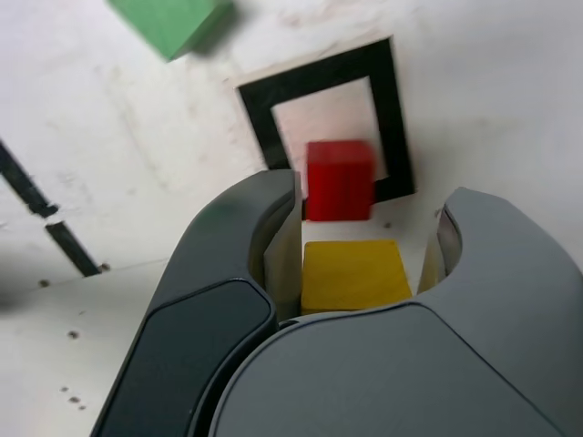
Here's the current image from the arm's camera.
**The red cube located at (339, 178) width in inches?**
Something like 1.5 inches.

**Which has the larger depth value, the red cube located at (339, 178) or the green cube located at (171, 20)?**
My answer is the red cube.

